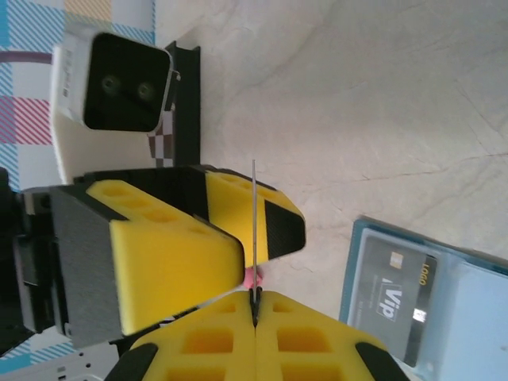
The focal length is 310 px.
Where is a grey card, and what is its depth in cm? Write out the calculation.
Pixel: (389, 282)
Edges: (357, 289), (416, 302)
Size in pixels = sqrt((416 - 357)^2 + (302 - 289)^2) = 60 px
Actual size: about 4.9 cm
Distance from the camera = focal length * actual size / size in pixels = 310 * 4.9 / 60 = 25.3 cm
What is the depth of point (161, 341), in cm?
6.4
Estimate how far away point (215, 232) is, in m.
0.100
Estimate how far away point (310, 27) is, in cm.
30.2
